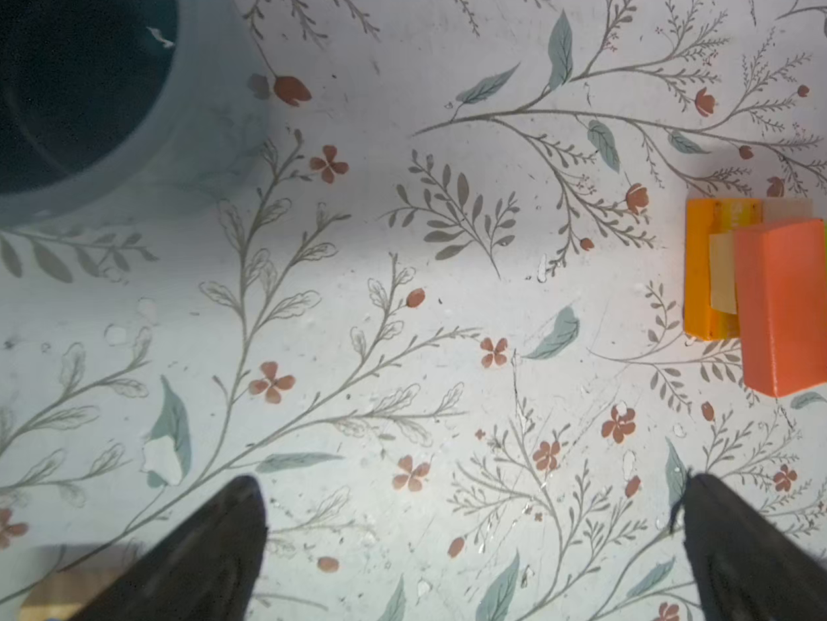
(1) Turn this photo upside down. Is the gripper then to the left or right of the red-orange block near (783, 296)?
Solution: right
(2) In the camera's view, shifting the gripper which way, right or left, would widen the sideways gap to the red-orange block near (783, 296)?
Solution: left
